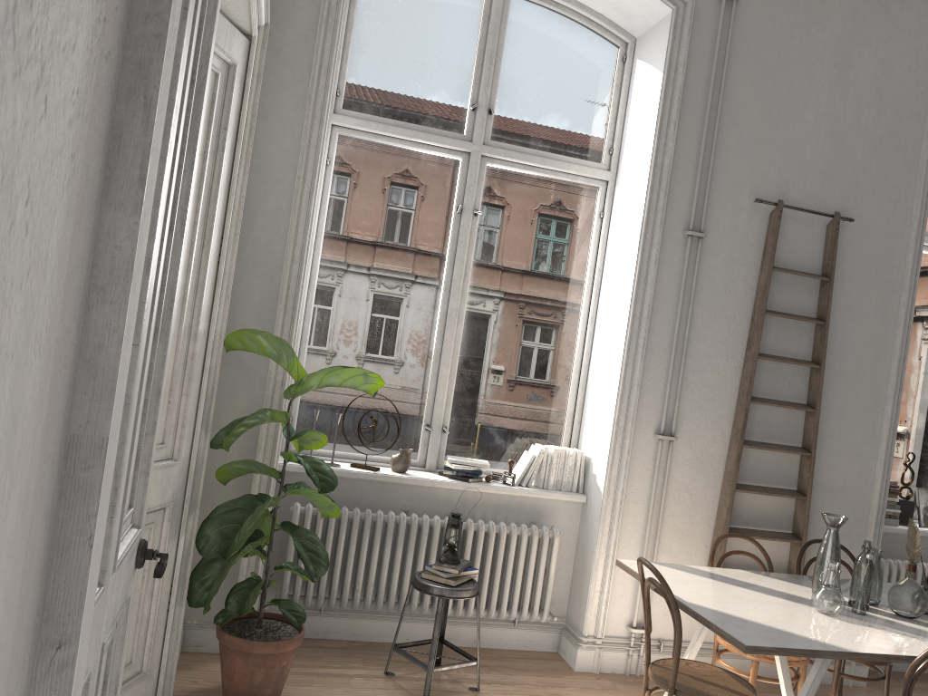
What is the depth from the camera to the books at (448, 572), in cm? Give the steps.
Edges: (423, 570), (478, 573)
True size across the line of sight ~ 28.2 cm
Size in pixels = sqrt((478 - 423)**2 + (573 - 570)**2) = 55 px
Focal length ~ 800 px
Depth = focal length * true size / size in pixels = 800 * 28.2 / 55 = 410.2 cm
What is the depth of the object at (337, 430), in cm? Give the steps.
Edges: (338, 413), (334, 467)
True size across the line of sight ~ 29.5 cm
Size in pixels = sqrt((338 - 334)**2 + (467 - 413)**2) = 54 px
Depth = focal length * true size / size in pixels = 800 * 29.5 / 54 = 437.0 cm
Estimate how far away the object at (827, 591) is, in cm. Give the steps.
Edges: (839, 563), (821, 612)
True size across the line of sight ~ 22.5 cm
Size in pixels = sqrt((839 - 821)**2 + (612 - 563)**2) = 52 px
Depth = focal length * true size / size in pixels = 800 * 22.5 / 52 = 346.2 cm
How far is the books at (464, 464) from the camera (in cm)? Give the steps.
Edges: (444, 462), (489, 466)
True size across the line of sight ~ 26.4 cm
Size in pixels = sqrt((489 - 444)**2 + (466 - 462)**2) = 45 px
Depth = focal length * true size / size in pixels = 800 * 26.4 / 45 = 469.3 cm
